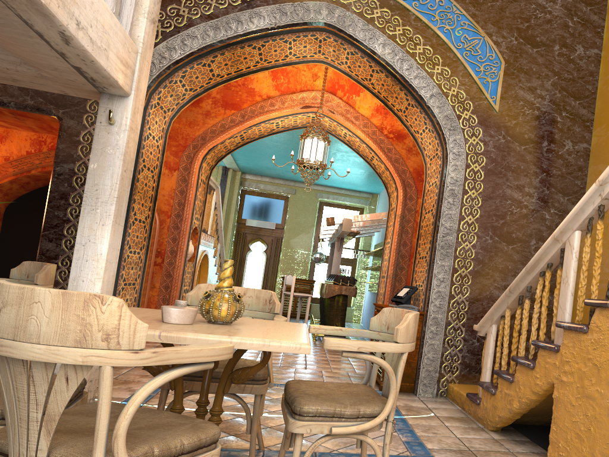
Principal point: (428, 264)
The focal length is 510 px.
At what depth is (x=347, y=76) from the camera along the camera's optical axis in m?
7.38

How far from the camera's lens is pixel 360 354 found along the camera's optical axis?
257 centimetres

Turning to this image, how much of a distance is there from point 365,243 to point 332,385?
1439cm

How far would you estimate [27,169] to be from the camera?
8.16 metres

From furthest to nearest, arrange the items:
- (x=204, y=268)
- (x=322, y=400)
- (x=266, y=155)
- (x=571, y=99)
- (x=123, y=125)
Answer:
(x=266, y=155)
(x=204, y=268)
(x=571, y=99)
(x=123, y=125)
(x=322, y=400)

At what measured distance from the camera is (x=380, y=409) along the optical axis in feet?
8.85

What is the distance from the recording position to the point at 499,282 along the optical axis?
6696 millimetres

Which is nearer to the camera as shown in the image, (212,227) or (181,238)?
(181,238)

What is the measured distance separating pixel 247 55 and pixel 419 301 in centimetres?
390

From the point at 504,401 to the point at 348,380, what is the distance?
2713 mm

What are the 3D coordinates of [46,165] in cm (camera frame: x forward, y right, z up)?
(824, -621, 162)

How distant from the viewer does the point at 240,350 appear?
257 centimetres

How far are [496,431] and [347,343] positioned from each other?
303cm

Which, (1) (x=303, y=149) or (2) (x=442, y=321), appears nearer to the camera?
(2) (x=442, y=321)

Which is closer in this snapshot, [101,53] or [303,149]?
[101,53]

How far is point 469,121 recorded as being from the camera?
6.64 metres

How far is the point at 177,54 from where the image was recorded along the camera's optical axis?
5721mm

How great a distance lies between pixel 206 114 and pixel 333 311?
14.9 ft

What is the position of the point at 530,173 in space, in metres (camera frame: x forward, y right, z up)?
(6.84, 1.39, 1.23)

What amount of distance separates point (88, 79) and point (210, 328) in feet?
7.57

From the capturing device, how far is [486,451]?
14.2 feet

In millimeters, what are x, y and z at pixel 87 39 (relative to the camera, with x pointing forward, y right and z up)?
(2964, -2010, 1317)

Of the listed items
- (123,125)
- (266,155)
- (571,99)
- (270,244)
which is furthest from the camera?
(270,244)
